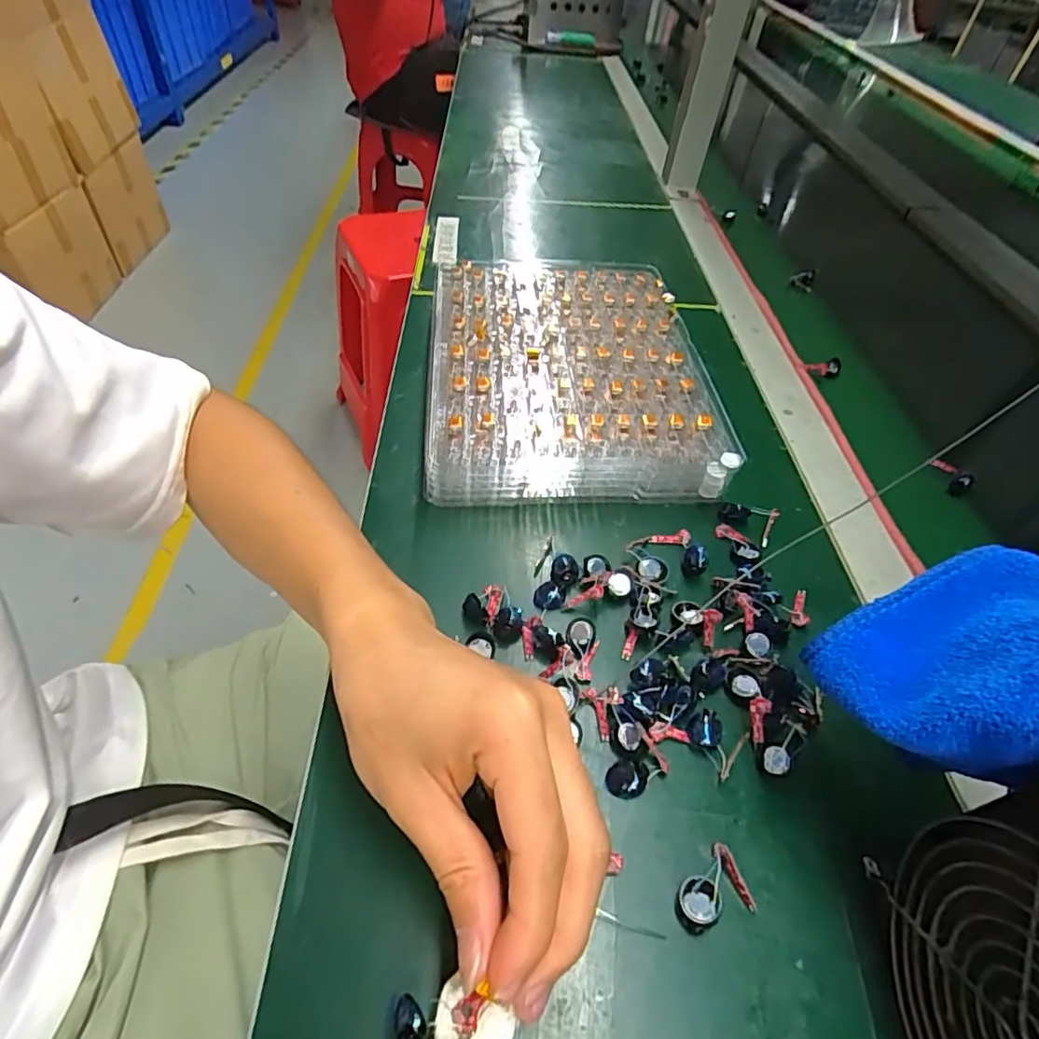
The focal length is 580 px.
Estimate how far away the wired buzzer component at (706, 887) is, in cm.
23.6
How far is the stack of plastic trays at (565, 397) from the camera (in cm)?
45.4
